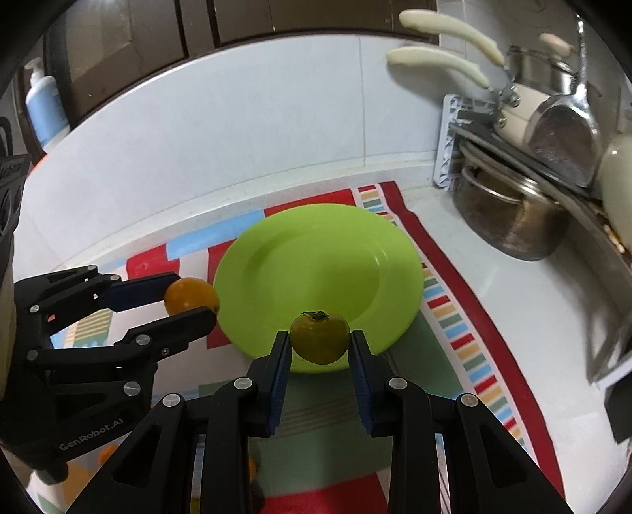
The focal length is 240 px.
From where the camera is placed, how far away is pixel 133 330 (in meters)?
0.086

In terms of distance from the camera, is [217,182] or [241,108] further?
[217,182]

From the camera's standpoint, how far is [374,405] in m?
0.069

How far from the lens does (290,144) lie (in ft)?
0.937

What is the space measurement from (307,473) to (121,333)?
27.7 cm

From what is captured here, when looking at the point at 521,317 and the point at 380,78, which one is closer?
the point at 521,317

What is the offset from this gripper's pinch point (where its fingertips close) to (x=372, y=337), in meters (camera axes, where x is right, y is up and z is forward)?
(0.043, -0.018, 0.067)

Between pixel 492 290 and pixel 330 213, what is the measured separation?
8.79 inches

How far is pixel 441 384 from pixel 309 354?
0.136 m

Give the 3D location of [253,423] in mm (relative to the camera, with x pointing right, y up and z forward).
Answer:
(-21, -49, 65)

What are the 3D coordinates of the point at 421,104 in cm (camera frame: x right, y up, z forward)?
(15.0, 24.7, 27.3)

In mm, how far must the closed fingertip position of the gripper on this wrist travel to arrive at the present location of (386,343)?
81

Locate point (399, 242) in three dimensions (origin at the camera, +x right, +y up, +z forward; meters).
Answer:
(0.089, 0.032, 0.260)

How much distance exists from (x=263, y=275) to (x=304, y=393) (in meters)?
0.136

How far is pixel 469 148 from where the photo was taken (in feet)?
0.772

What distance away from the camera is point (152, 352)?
0.270ft

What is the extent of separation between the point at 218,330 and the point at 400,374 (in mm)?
180

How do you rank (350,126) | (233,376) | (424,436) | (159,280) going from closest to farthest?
1. (424,436)
2. (159,280)
3. (233,376)
4. (350,126)

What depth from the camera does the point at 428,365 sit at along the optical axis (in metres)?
0.186

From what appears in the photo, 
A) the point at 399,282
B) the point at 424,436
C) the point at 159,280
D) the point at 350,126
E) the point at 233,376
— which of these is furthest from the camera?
the point at 350,126

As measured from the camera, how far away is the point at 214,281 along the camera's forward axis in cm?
24.6

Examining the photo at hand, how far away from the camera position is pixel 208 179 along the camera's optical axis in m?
0.287

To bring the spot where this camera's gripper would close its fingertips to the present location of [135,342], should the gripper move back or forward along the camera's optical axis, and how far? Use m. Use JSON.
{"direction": "back", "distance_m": 0.049}

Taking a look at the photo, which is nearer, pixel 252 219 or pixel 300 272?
pixel 300 272

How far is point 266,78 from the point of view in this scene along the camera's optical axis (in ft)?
0.696

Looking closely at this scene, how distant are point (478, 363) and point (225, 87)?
1.290 ft

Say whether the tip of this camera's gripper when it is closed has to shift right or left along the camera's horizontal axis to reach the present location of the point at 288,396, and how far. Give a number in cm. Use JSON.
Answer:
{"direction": "left", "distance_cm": 2.7}
